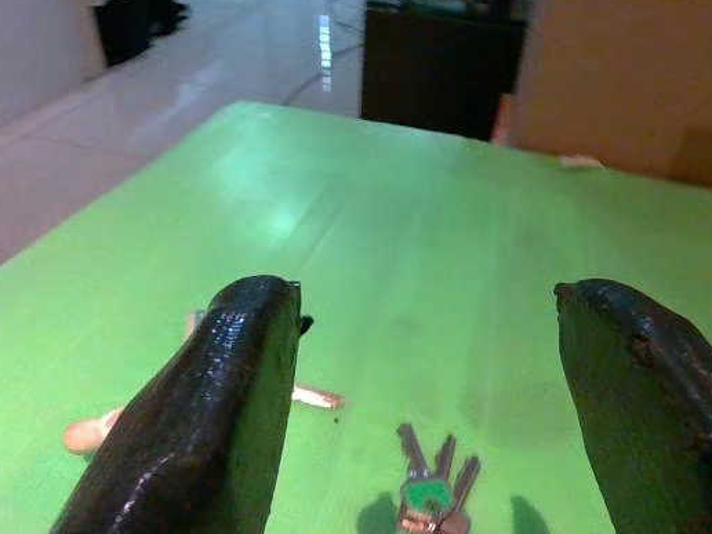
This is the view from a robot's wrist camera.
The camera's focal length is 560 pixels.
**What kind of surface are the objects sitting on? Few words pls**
a flat green tabletop

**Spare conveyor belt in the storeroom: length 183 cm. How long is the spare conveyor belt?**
183 cm

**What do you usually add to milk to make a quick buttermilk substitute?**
lemon juice or vinegar

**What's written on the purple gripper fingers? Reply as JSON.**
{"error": "the gripper fingers aren't purple, they look black or dark brown on the outside", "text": null}

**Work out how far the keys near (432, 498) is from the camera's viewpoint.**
9.2 inches

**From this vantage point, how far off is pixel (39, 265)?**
13.6 inches

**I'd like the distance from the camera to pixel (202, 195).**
16.5 inches

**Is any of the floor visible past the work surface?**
Yes, some shiny tiled floor shows at the upper left.

